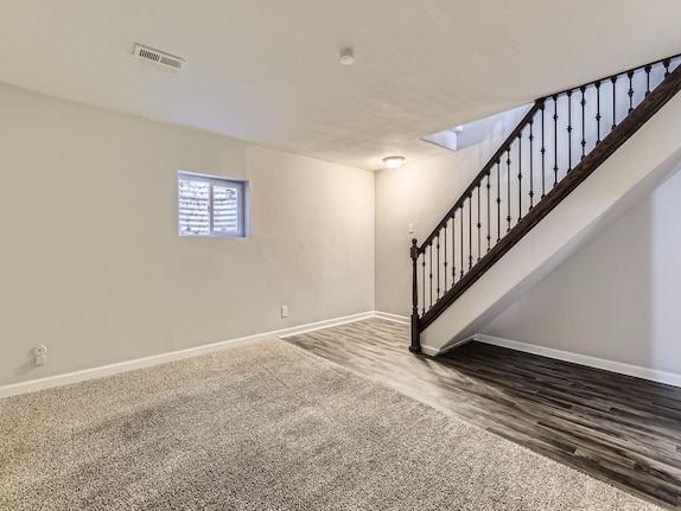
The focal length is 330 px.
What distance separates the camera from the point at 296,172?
434 centimetres

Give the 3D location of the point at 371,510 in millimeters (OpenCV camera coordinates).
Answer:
(140, 1151, 1528)

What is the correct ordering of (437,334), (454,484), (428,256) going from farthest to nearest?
(428,256) > (437,334) > (454,484)

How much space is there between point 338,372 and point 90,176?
288 centimetres

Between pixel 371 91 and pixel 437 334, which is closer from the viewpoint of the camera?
pixel 371 91

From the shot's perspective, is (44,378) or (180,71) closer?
(180,71)

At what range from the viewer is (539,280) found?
344cm

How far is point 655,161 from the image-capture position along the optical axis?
2.29 meters

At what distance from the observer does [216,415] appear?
2.32 m

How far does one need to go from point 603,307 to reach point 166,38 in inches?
171

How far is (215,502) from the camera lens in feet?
5.12

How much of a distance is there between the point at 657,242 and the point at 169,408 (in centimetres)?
433

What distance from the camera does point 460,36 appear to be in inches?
77.6

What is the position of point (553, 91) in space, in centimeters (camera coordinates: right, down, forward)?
(178, -138, 274)

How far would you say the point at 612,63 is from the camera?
231 cm

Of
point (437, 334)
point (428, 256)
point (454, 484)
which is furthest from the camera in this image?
point (428, 256)

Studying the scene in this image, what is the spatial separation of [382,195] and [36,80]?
13.6 feet

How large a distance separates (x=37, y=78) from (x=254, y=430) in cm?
304

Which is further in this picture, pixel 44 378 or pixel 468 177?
pixel 468 177

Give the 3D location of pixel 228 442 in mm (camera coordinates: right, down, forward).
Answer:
(-687, 1139, 2015)

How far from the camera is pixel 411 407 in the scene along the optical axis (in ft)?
8.10

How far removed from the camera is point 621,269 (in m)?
3.22

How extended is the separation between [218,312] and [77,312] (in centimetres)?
129
